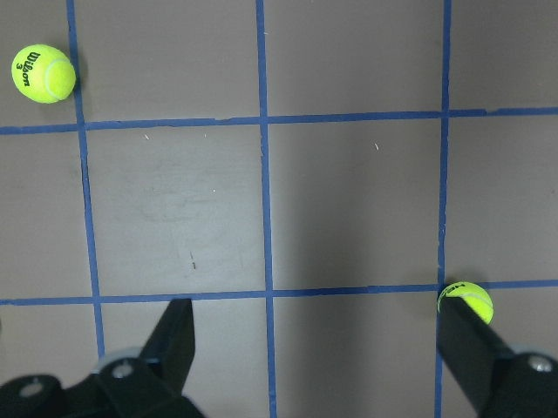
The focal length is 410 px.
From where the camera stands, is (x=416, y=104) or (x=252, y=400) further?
(x=252, y=400)

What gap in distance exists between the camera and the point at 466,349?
0.396 feet

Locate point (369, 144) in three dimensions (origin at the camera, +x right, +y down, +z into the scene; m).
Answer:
(0.110, -0.084, 0.540)

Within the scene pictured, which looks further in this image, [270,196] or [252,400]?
[252,400]

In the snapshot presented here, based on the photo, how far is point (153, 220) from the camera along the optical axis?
1.803ft

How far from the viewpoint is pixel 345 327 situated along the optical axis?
573 millimetres

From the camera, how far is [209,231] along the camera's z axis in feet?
1.81

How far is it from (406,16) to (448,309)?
486 mm

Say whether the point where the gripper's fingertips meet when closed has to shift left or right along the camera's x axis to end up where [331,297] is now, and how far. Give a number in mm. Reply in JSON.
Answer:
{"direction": "right", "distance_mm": 52}

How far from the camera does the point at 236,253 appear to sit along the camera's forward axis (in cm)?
55.7

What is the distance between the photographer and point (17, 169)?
1.763 feet

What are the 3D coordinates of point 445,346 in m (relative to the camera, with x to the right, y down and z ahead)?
(0.054, 0.047, 0.137)

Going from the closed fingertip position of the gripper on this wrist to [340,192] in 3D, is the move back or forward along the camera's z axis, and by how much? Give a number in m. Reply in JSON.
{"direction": "forward", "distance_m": 0.389}

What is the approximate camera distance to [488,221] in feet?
1.82

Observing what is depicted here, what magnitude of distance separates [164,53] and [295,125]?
0.19 metres

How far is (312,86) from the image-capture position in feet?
1.74

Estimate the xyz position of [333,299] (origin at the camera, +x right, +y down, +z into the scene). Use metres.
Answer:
(0.066, 0.128, 0.567)

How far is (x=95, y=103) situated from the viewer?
0.53 meters

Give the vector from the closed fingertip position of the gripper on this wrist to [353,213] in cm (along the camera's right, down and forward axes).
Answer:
(8.0, -3.0, 39.3)

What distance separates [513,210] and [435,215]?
107mm

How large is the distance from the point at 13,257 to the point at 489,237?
0.65 metres

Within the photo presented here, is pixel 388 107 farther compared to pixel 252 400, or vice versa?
pixel 252 400

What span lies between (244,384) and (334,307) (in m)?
0.17

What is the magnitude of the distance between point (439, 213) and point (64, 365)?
566mm

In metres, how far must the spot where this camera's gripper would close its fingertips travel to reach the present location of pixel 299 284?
0.41
